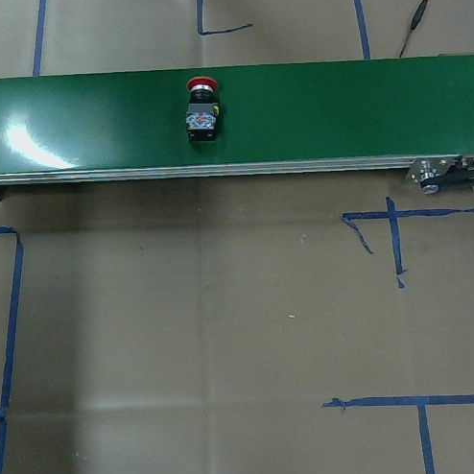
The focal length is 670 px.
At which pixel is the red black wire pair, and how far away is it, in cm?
(420, 10), 100.8 cm
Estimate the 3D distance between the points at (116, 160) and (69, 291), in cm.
17.7
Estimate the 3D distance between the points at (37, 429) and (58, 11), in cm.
63.4
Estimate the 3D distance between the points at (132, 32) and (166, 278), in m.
0.41
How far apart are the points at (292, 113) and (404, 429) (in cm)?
40.8
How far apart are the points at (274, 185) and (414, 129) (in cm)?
19.1
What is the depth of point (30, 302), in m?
0.85
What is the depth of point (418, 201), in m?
0.88
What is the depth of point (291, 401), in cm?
78.6
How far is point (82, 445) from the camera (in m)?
0.78
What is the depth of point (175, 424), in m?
0.78
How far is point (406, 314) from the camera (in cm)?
82.2
